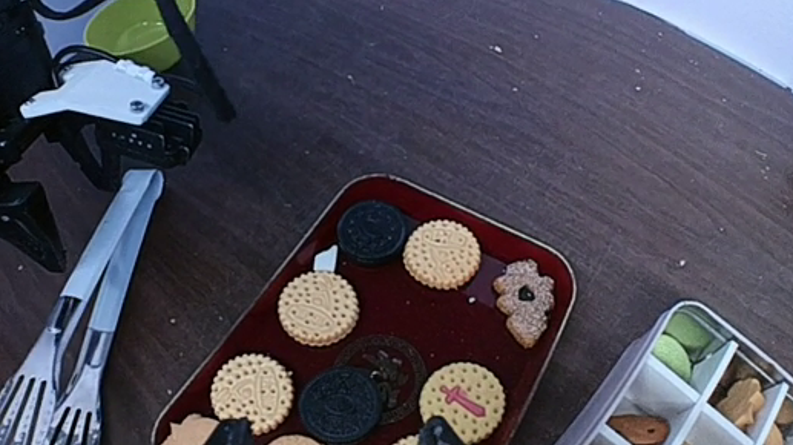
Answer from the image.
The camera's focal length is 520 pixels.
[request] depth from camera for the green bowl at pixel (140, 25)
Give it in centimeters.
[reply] 50.2 centimeters
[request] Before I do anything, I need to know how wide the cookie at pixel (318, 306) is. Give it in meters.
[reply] 0.048 meters
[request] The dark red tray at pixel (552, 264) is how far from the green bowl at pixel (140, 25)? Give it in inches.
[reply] 17.3 inches
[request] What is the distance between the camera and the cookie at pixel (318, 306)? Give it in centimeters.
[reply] 30.4 centimeters
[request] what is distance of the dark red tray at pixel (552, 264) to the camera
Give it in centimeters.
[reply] 30.2 centimeters
